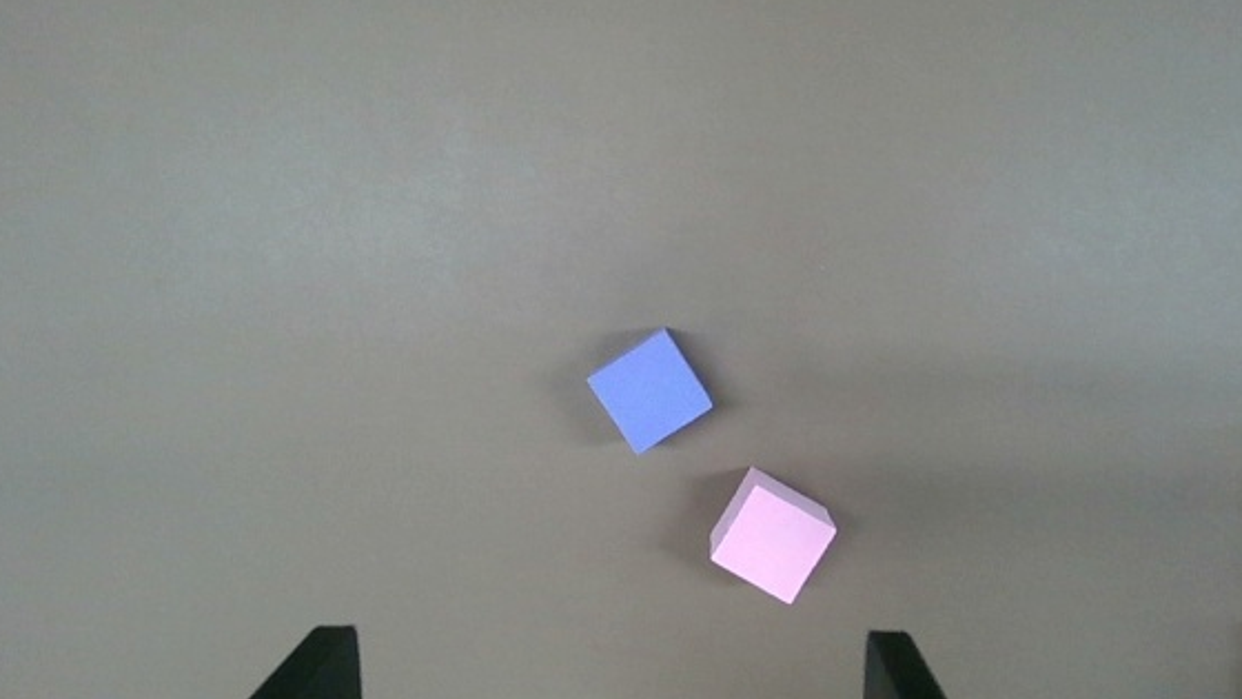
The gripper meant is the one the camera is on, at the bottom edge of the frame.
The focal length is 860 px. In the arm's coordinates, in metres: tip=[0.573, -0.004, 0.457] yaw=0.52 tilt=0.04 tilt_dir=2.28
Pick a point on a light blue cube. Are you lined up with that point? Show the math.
Light blue cube: at (646, 389)
Going straight down, the gripper lands at: (656, 422)
Offset right in the image ≈ -0.006 m
Offset up in the image ≈ 0.021 m
Image right, in the arm's axes = (cos(yaw), sin(yaw)) = (cos(0.52), sin(0.52)) = (0.868, 0.497)
Image up, in the arm's axes = (-sin(yaw), cos(yaw)) = (-0.497, 0.868)
Move = offset right · image right + offset up · image up = -0.006 · (0.868, 0.497) + 0.021 · (-0.497, 0.868) = (-0.016, 0.015) m
Goal = tip + move = (0.573, -0.004) + (-0.016, 0.015) = (0.557, 0.011) m
Length of the move = √((-0.016)² + 0.015²) = 0.022 m
Lined up (within 0.02 m)? 0.022 ≥ 0.02, so no
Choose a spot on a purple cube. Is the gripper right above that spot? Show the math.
Purple cube: at (775, 533)
Going straight down, the gripper lands at: (656, 422)
Offset right in the image ≈ 0.077 m
Offset up in the image ≈ -0.076 m
Image right, in the arm's axes = (cos(yaw), sin(yaw)) = (cos(0.52), sin(0.52)) = (0.868, 0.497)
Image up, in the arm's axes = (-sin(yaw), cos(yaw)) = (-0.497, 0.868)
Move = offset right · image right + offset up · image up = 0.077 · (0.868, 0.497) + (-0.076) · (-0.497, 0.868) = (0.105, -0.028) m
Goal = tip + move = (0.573, -0.004) + (0.105, -0.028) = (0.678, -0.032) m
Length of the move = √(0.105² + (-0.028)²) = 0.109 m
Lined up (within 0.02 m)? 0.109 ≥ 0.02, so no
